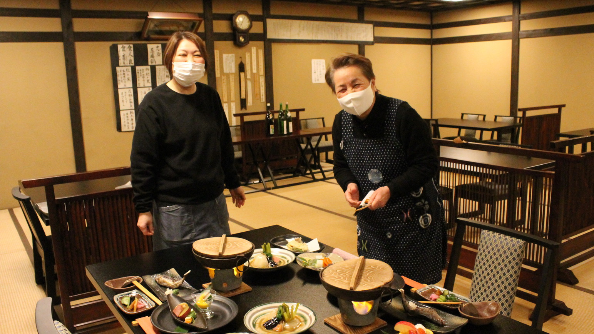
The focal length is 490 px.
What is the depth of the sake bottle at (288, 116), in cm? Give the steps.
Edge pixels: (287, 102), (289, 134)
Physical span ≈ 37.9 cm
Apparent span = √((289 − 287)² + (134 − 102)²) = 32 px
Distance from the camera = focal length × physical span ÷ apparent span = 490 × 37.9 ÷ 32 = 580.3 cm
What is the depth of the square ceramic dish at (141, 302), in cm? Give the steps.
Edge pixels: (113, 297), (155, 305)
Physical span ≈ 11.9 cm
Apparent span = √((155 − 113)² + (305 − 297)²) = 43 px
Distance from the camera = focal length × physical span ÷ apparent span = 490 × 11.9 ÷ 43 = 135.6 cm
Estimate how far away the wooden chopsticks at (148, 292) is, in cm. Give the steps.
Edge pixels: (133, 280), (161, 304)
Physical span ≈ 10.8 cm
Apparent span = √((161 − 133)² + (304 − 280)²) = 37 px
Distance from the camera = focal length × physical span ÷ apparent span = 490 × 10.8 ÷ 37 = 143.0 cm
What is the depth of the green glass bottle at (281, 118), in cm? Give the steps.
Edge pixels: (280, 103), (281, 135)
Physical span ≈ 38.1 cm
Apparent span = √((281 − 280)² + (135 − 103)²) = 32 px
Distance from the camera = focal length × physical span ÷ apparent span = 490 × 38.1 ÷ 32 = 583.4 cm
